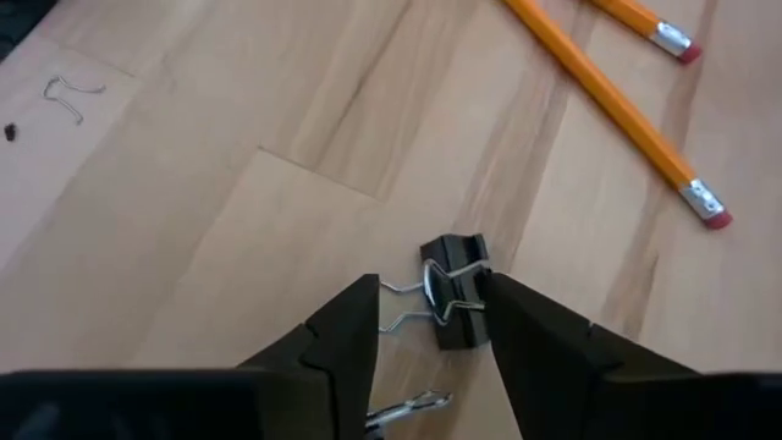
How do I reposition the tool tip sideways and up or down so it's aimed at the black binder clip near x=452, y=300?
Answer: right by 0.3 in, then down by 0.3 in
